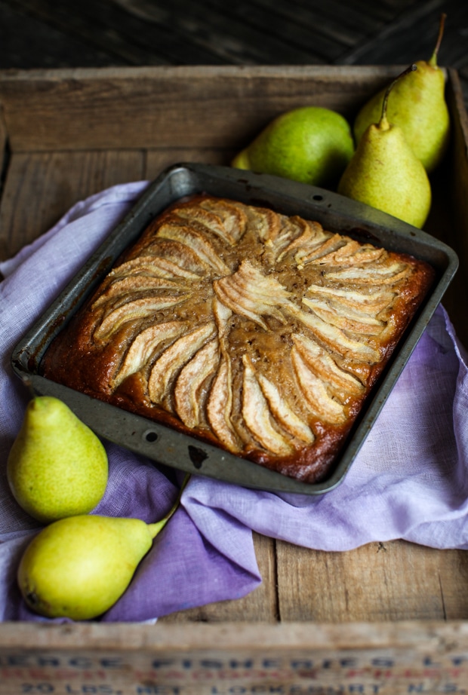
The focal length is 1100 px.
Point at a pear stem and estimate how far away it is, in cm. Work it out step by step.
Position in the image: (170, 513)
Endpoints: (151, 537), (189, 473)
Span in pixels = √((189 - 151)² + (537 - 473)²) = 74 px
True span ≈ 4.9 cm
Depth = focal length × true span / span in pixels = 1100 × 4.9 / 74 = 72.8 cm
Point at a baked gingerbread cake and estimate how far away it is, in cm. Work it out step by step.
Position in the image: (244, 331)
Endpoints: (54, 340), (404, 328)
Span in pixels = √((404 - 54)² + (340 - 328)²) = 350 px
True span ≈ 24.8 cm
Depth = focal length × true span / span in pixels = 1100 × 24.8 / 350 = 77.9 cm
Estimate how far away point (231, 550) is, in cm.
72.5
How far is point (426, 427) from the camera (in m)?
0.79
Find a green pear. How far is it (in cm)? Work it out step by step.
Position in the image: (85, 563)
Endpoints: (23, 598), (188, 480)
Span in pixels = √((188 - 23)² + (598 - 480)²) = 203 px
True span ≈ 12.5 cm
Depth = focal length × true span / span in pixels = 1100 × 12.5 / 203 = 67.7 cm
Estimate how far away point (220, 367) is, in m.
0.76
